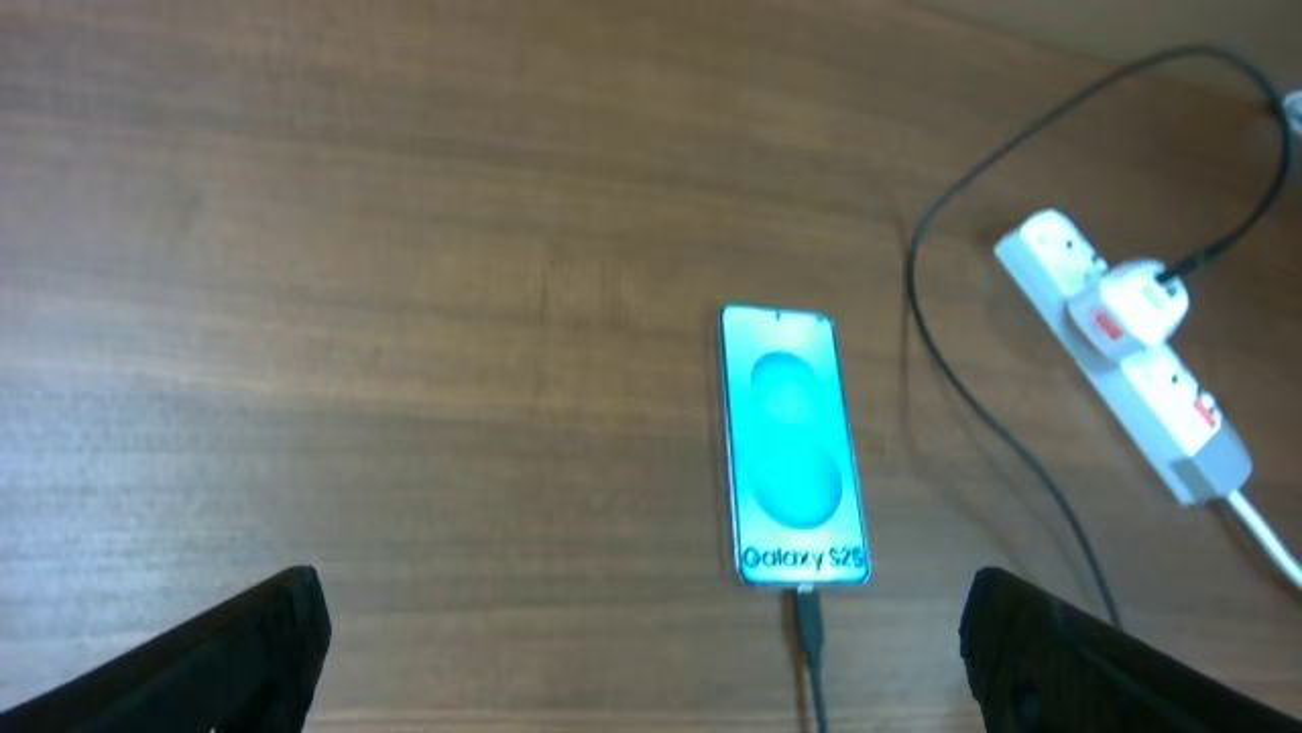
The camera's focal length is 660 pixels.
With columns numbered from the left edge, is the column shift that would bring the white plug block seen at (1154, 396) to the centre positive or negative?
negative

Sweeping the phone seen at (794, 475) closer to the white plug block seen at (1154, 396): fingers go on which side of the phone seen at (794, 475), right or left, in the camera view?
left

